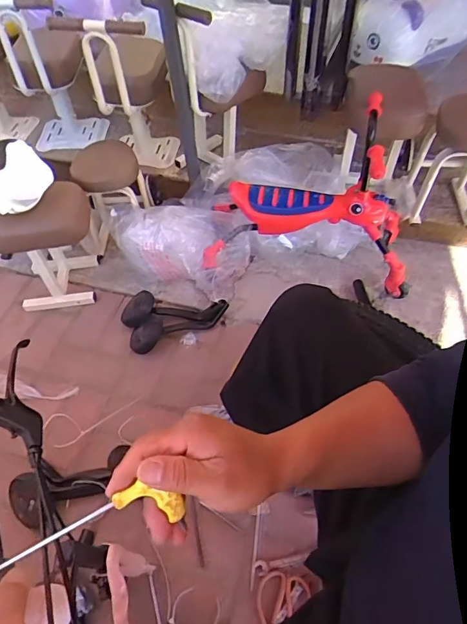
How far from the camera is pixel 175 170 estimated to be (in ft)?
4.879

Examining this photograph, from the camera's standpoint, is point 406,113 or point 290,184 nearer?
point 406,113

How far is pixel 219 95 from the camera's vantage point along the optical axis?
1.229 meters

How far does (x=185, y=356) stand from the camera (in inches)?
47.10

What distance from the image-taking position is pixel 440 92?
1.552m

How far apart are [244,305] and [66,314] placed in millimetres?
499

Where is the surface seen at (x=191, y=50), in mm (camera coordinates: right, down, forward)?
(-105, -646, 1133)

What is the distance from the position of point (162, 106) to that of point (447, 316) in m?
1.184

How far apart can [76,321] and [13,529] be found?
1.743ft

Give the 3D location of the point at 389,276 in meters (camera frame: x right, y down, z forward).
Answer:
(0.417, -0.094, 1.218)

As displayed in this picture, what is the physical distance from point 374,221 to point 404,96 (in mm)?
303

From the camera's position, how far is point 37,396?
3.673ft

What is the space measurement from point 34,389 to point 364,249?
98.1cm

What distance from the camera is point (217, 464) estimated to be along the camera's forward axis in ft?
1.133

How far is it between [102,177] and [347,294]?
2.486 feet

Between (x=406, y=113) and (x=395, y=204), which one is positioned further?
(x=395, y=204)

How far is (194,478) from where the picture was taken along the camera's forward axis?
0.341m

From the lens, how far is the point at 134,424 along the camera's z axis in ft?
3.531

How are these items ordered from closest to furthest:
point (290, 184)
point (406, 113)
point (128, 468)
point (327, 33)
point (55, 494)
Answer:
point (128, 468), point (55, 494), point (406, 113), point (290, 184), point (327, 33)

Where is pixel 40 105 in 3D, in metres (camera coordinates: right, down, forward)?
(-0.694, -0.741, 1.644)

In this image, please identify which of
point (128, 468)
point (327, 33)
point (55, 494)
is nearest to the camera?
point (128, 468)

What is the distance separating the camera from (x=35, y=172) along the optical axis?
1078mm

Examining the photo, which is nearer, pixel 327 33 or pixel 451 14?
pixel 451 14
